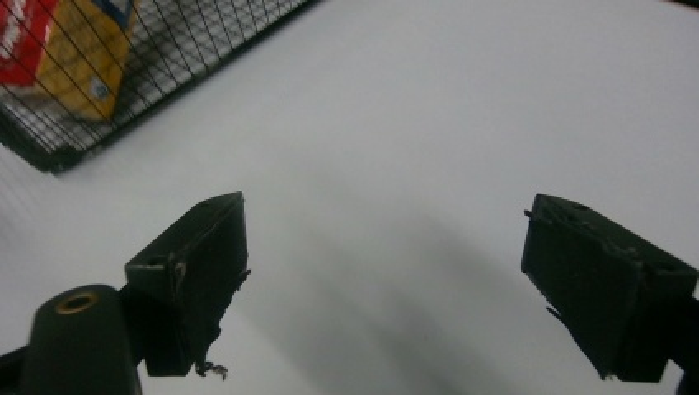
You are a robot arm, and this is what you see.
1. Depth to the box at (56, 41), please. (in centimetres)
21.6
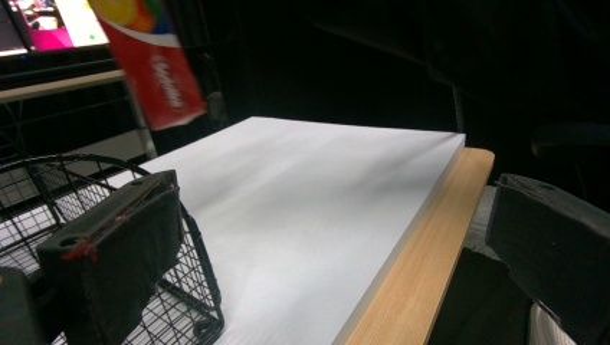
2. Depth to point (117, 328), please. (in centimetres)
6.2
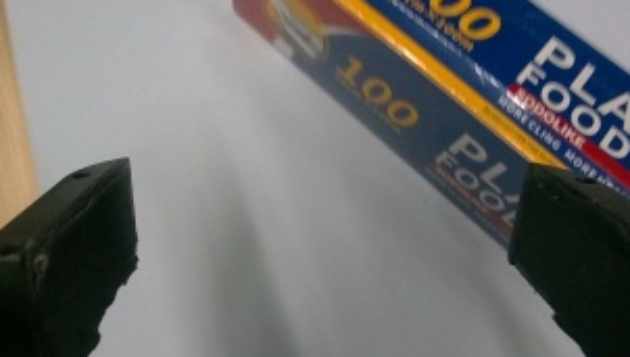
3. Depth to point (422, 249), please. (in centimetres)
18.4
